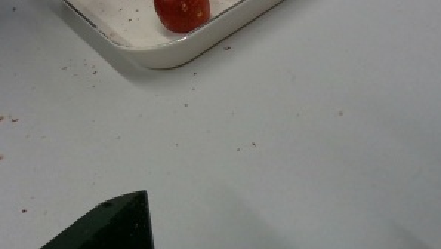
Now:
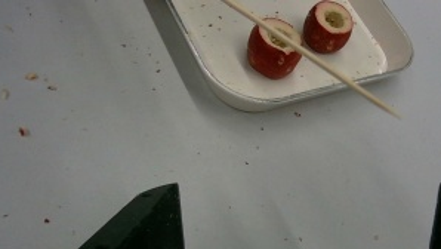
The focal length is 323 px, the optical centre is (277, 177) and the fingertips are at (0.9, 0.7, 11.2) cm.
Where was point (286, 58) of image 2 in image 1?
[187, 3]
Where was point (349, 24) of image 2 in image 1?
out of view
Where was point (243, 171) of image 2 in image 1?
[184, 112]
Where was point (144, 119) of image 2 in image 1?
[89, 110]
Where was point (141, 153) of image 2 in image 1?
[91, 135]
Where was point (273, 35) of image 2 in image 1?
out of view
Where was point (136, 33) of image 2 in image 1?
[73, 55]
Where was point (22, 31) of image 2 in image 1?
out of view
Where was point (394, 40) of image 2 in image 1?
out of view
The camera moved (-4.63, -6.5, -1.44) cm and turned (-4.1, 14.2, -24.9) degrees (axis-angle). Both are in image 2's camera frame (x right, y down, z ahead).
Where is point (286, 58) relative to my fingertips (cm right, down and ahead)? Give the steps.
Match in image 1: (187, 3)
Lens distortion: small
With the camera's turn undone = (187, 3) rotated by (4.1, -14.2, 24.9) degrees = (191, -86)
Shift in y = -86 - 58 = -144 px
Pixels from centre = -86 - 177 = -263 px
Depth = (focal length * move down - pixels from centre * move ahead) / shift = (323 * (-6.5) - (-263) * (-1.44)) / (-144) = (-2099.5 - 378.72) / (-144) = -2478.22 / (-144) = 17.2 cm
Right of the camera = (x - centre x) * depth / focal length = (286 - 277) * 17.2 / 323 = 0.5 cm
Down from the camera = (y - centre y) * depth / focal length = (58 - 177) * 17.2 / 323 = -6.3 cm
Offset = (right, down, depth) - fingertips = (0.5, -6.3, 17.2) - (0.9, 0.7, 11.2) = (-0.4, -7.0, 6.0) cm
If I closed now, would that point be between the fingertips? no
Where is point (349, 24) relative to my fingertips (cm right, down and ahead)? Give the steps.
Match in image 1: out of view, so can't triangulate
Depth by eye ~ 19.7 cm
Right of the camera = (x - centre x) * depth / focal length = (349 - 277) * 19.7 / 323 = 4.4 cm
Down from the camera = (y - centre y) * depth / focal length = (24 - 177) * 19.7 / 323 = -9.3 cm
Offset = (right, down, depth) - fingertips = (4.4, -9.3, 19.7) - (0.9, 0.7, 11.2) = (3.5, -10.0, 8.5) cm
If I closed now, would that point be between the fingertips? no
